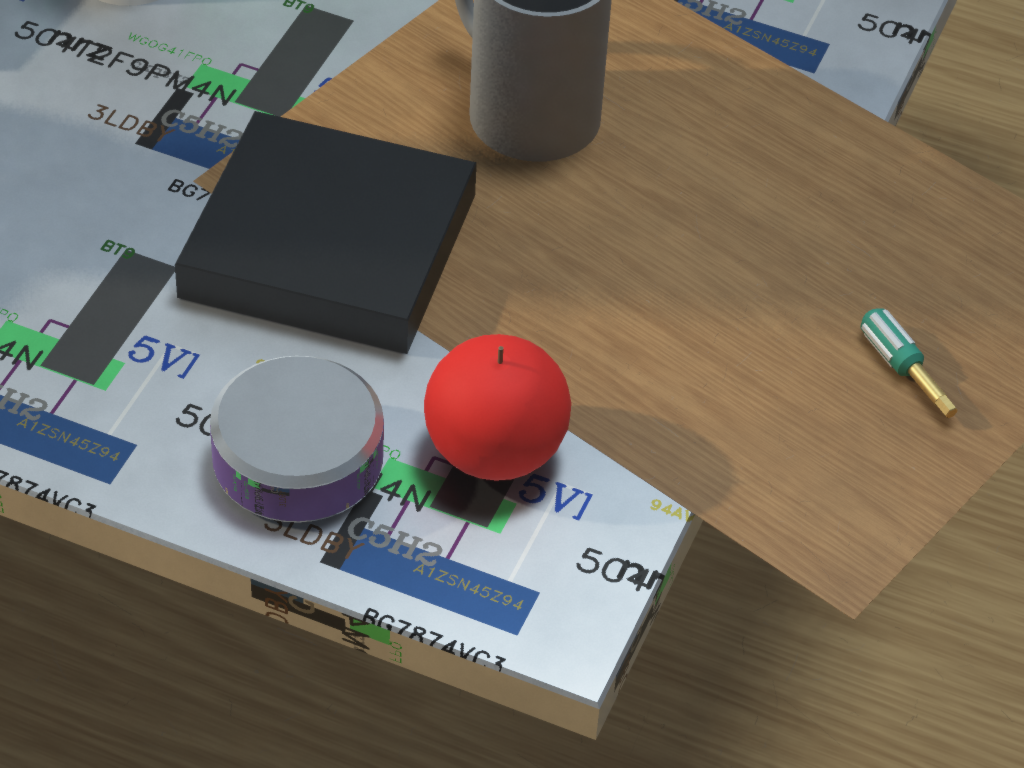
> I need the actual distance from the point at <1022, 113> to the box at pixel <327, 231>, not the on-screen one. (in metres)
1.16
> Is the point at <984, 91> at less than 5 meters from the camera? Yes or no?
yes
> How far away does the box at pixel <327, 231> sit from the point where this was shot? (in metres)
1.42
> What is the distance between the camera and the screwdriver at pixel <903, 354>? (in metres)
1.40
